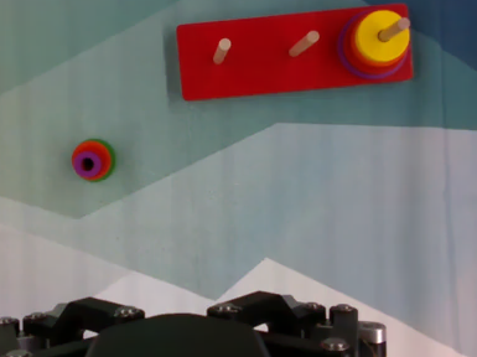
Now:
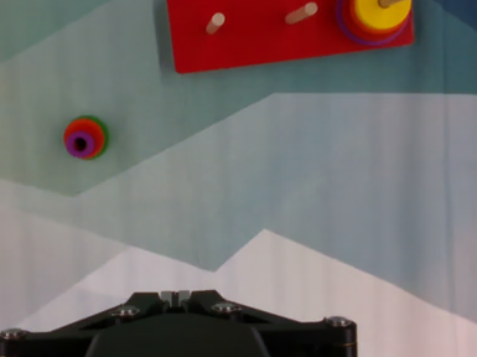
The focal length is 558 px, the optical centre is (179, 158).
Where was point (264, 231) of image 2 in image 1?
[266, 260]
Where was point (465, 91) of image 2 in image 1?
[464, 126]
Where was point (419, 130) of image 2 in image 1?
[420, 164]
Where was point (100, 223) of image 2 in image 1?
[103, 246]
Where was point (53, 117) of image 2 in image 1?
[63, 139]
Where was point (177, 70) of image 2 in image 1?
[185, 97]
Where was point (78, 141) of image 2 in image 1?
[86, 162]
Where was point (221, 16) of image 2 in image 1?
[227, 41]
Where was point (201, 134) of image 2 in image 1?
[206, 160]
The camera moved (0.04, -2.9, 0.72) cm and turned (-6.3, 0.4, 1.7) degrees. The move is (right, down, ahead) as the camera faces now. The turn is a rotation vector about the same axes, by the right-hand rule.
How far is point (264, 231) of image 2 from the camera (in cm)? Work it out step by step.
Match in image 1: (266, 260)
Lens distortion: small
Without the rotation = (266, 260) rotated by (6.3, -0.4, -1.7) degrees = (263, 195)
Parallax in y = 195 - 231 = -36 px
Pixels from centre = 195 - 158 = 37 px
Depth = (focal length * move down - pixels from centre * move ahead) / parallax = (558 * (-2.9) - 37 * 0.72) / (-36) = (-1618.2 - 26.64) / (-36) = -1644.84 / (-36) = 45.7 cm
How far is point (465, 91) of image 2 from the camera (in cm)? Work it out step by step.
Match in image 1: (464, 126)
Lens distortion: small
Without the rotation = (464, 126) rotated by (6.3, -0.4, -1.7) degrees = (461, 56)
Parallax in y = 56 - 91 = -35 px
Pixels from centre = 56 - 158 = -102 px
Depth = (focal length * move down - pixels from centre * move ahead) / parallax = (558 * (-2.9) - (-102) * 0.72) / (-35) = (-1618.2 - (-73.44)) / (-35) = -1544.76 / (-35) = 44.1 cm
